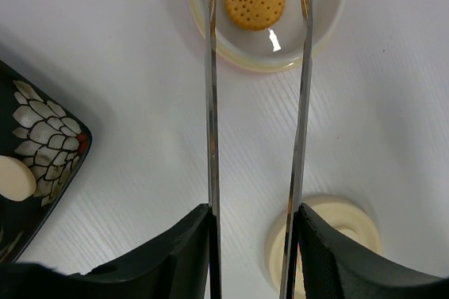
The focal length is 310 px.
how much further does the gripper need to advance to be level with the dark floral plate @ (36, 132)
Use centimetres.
Around 9.8 centimetres to go.
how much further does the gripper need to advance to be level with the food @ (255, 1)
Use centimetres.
Around 17.0 centimetres to go.
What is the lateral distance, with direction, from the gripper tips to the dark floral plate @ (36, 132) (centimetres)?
About 17.3 centimetres left.
